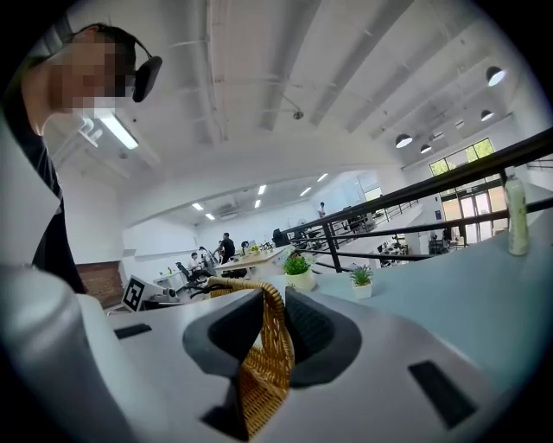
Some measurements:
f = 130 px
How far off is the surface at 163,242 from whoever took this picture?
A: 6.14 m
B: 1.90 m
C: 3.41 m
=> C
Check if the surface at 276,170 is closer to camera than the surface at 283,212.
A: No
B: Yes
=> B
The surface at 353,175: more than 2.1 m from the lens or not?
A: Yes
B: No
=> A
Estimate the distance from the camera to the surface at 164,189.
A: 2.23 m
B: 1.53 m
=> A
